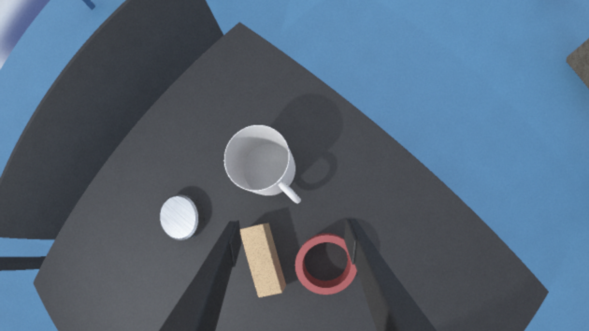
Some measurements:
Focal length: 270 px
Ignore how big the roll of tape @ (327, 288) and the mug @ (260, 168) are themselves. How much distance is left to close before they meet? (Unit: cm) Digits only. 6
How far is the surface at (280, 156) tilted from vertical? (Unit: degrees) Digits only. 90
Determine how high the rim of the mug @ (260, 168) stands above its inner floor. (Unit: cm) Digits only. 10
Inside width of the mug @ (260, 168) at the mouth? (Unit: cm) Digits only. 10
